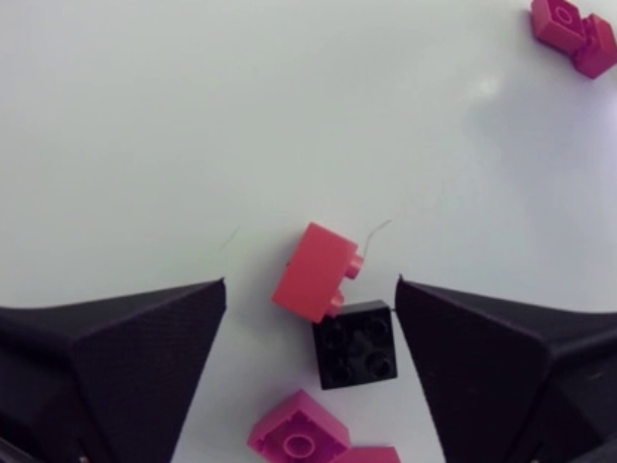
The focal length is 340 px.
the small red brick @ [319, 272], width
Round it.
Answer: About 0.02m.
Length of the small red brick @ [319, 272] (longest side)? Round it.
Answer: About 0.03m.
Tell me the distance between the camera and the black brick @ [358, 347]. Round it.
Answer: About 0.12m.
